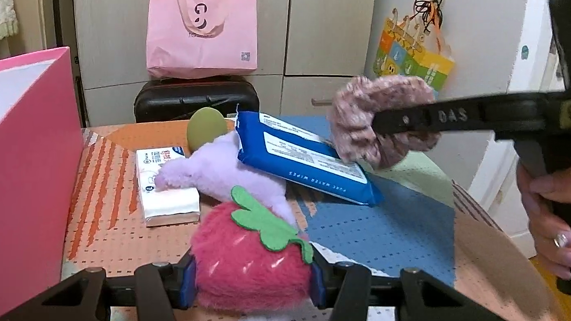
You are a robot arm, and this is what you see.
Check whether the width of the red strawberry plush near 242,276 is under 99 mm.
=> Yes
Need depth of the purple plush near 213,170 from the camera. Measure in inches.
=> 8.5 in
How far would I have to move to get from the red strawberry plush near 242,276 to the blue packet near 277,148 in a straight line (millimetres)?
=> 122 mm
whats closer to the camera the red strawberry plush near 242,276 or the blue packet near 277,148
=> The red strawberry plush
